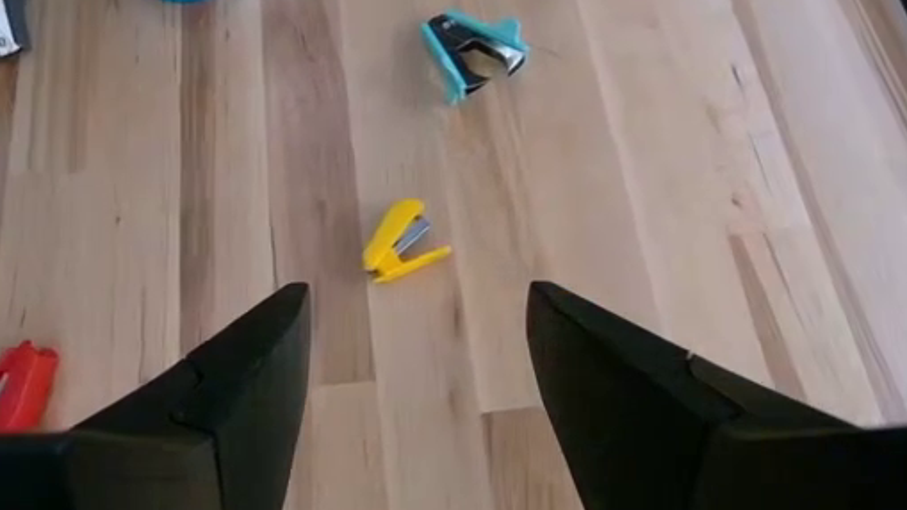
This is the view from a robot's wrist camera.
Which way and how far, horizontally and vertically, to line the fingers up with the teal staple remover seen at (455, 32)?
Answer: 3.2 centimeters right, then 3.4 centimeters up
Tell me how far the end effector's fingertips are from the yellow stapler seen at (403, 229).
Answer: 15.8 centimeters
What's the forward offset of the teal staple remover seen at (455, 32) from the fingertips along the tool axis?
Answer: 22.1 centimeters
